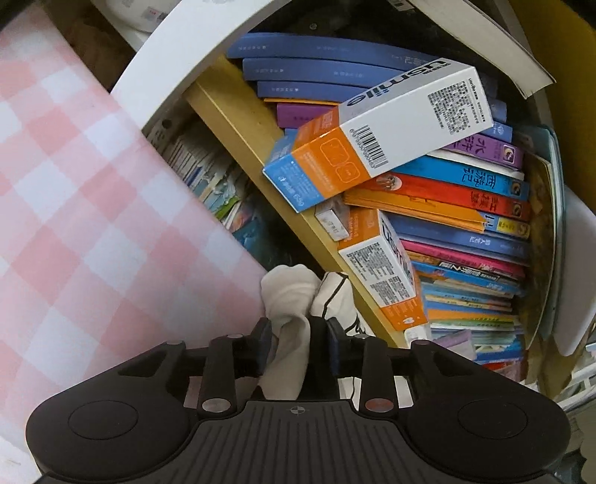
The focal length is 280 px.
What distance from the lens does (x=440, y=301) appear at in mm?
323

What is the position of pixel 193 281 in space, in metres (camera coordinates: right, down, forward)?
(-0.057, 0.016, 0.143)

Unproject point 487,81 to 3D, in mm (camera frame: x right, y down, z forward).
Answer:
(161, -144, 158)

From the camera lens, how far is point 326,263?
0.214m

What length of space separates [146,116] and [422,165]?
0.215m

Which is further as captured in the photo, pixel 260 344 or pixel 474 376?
pixel 260 344

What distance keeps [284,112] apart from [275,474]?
22.6 centimetres

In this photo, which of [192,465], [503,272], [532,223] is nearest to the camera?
[192,465]

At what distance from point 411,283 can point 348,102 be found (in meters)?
0.169

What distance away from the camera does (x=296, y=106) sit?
0.199 meters

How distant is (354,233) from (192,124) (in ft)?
0.557

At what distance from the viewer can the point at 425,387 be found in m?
0.063

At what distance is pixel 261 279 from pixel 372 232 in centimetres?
9.2

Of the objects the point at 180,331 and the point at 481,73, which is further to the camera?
the point at 481,73

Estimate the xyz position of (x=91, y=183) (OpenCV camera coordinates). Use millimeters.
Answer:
(-102, -34, 104)

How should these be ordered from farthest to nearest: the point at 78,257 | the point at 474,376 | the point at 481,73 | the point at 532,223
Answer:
the point at 532,223 → the point at 481,73 → the point at 78,257 → the point at 474,376

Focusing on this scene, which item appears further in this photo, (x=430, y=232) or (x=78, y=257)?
(x=430, y=232)

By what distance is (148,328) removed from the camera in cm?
11.0

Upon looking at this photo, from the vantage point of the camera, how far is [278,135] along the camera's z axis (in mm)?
204

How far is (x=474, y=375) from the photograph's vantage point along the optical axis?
0.204ft

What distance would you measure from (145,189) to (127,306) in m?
0.066

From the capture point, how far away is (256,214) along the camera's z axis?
0.260 meters

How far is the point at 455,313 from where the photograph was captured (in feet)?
1.077
